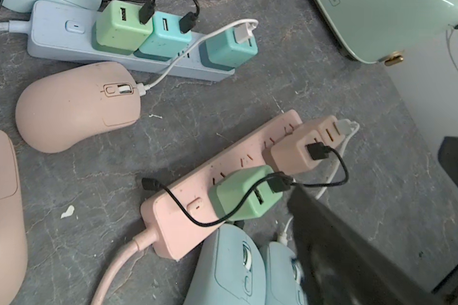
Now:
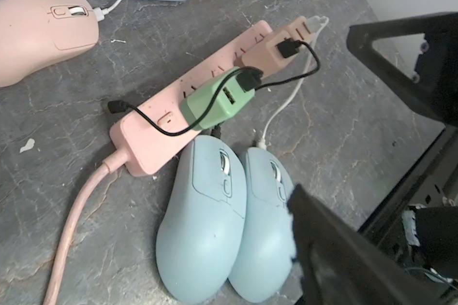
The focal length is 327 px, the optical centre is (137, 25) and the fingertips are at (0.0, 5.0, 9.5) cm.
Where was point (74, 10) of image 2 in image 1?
[122, 88]
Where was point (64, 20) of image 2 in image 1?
[113, 98]
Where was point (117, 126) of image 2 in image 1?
[149, 205]
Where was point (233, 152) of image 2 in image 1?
[255, 246]
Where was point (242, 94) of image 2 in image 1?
[271, 195]
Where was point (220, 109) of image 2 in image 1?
[249, 208]
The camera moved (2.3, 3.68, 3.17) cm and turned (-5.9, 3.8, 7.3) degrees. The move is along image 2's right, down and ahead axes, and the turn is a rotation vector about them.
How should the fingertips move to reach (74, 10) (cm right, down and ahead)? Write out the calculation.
Same point in image 1: (122, 88)
Lens distortion: small, but non-square pixels can throw off triangulation
Estimated depth ≈ 26.2 cm
Right of the camera = (x - centre x) * depth / focal length = (74 - 137) * 26.2 / 327 = -5.0 cm
Down from the camera = (y - centre y) * depth / focal length = (10 - 25) * 26.2 / 327 = -1.2 cm
From the fingertips = (right, down, depth) - fingertips = (-5.0, -1.2, 26.2) - (0.0, 5.0, 9.5) = (-5.0, -6.2, 16.7) cm
Between the fingers? no
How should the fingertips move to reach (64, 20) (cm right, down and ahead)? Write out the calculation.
Same point in image 1: (113, 98)
Lens distortion: small, but non-square pixels can throw off triangulation
Estimated depth ≈ 25.0 cm
Right of the camera = (x - centre x) * depth / focal length = (64 - 137) * 25.0 / 327 = -5.6 cm
Down from the camera = (y - centre y) * depth / focal length = (20 - 25) * 25.0 / 327 = -0.4 cm
From the fingertips = (right, down, depth) - fingertips = (-5.6, -0.4, 25.0) - (0.0, 5.0, 9.5) = (-5.6, -5.4, 15.5) cm
Between the fingers? no
